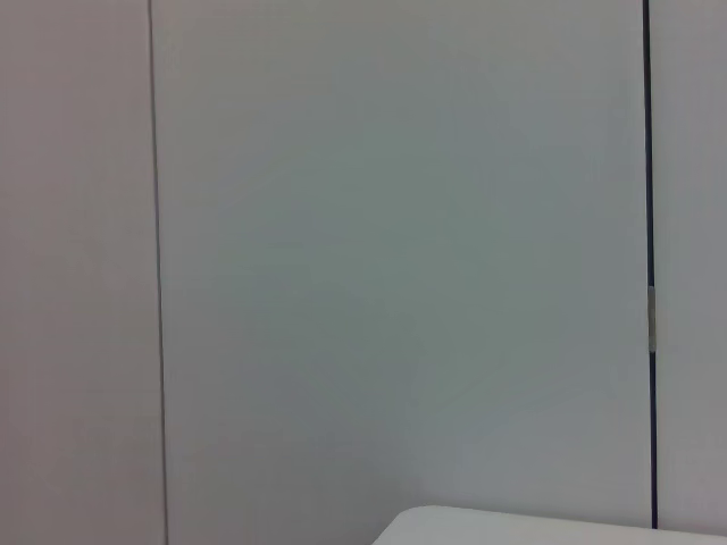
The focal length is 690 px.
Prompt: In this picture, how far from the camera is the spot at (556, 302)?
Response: 0.487 meters.

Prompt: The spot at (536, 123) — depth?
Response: That's 0.482 meters.

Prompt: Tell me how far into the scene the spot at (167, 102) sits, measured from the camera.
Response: 0.570 meters from the camera.

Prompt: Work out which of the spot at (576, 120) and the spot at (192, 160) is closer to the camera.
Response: The spot at (576, 120) is closest.

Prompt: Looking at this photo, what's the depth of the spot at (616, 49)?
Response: Somewhere near 0.463 meters.

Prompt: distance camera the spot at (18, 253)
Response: The camera is 0.631 meters from the spot at (18, 253).

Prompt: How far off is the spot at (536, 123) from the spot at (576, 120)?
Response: They're about 0.026 meters apart.

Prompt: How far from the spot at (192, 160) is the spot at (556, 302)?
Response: It comes to 0.307 meters.

